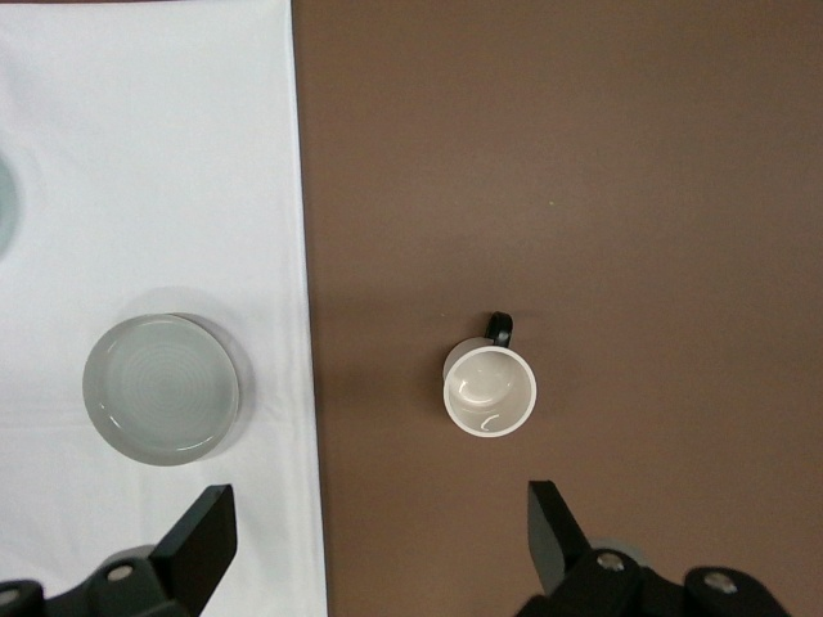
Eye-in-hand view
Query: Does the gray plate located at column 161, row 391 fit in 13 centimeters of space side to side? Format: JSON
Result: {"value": false}
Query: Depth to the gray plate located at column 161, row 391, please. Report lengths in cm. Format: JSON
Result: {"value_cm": 59.5}
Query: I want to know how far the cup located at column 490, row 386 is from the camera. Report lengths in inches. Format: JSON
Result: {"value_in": 23.1}
